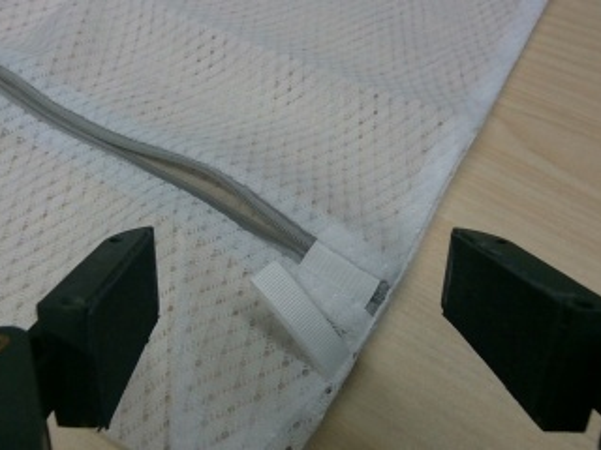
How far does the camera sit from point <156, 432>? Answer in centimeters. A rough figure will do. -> about 11 cm
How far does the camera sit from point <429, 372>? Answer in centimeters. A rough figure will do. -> about 13 cm
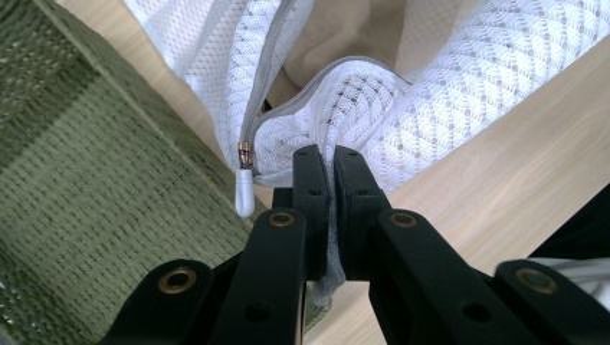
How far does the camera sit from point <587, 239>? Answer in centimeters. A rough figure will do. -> about 42 cm
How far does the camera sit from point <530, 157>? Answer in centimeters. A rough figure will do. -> about 36 cm
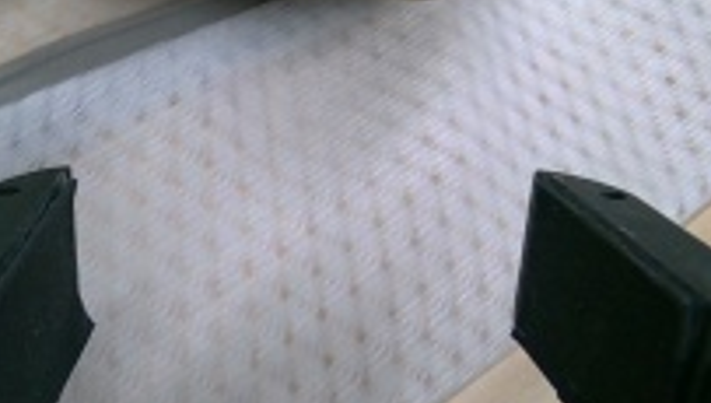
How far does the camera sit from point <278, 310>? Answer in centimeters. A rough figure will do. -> about 13 cm
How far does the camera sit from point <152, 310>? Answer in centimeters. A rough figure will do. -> about 12 cm
